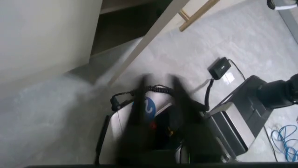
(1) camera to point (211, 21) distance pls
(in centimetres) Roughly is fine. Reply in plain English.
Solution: The estimated depth of point (211, 21) from the camera is 120 centimetres.
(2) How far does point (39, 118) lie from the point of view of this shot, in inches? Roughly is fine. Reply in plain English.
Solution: The camera sees point (39, 118) at a depth of 25 inches.
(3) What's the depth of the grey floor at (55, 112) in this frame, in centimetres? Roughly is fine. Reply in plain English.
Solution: Looking through the camera, the grey floor at (55, 112) is about 67 centimetres away.
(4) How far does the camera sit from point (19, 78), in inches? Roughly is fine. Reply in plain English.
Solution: The distance between the lens and point (19, 78) is 17 inches.
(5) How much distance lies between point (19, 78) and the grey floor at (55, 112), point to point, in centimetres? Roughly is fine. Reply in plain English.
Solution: From point (19, 78) to the grey floor at (55, 112) it is 27 centimetres.
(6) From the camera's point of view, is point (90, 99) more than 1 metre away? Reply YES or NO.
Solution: NO
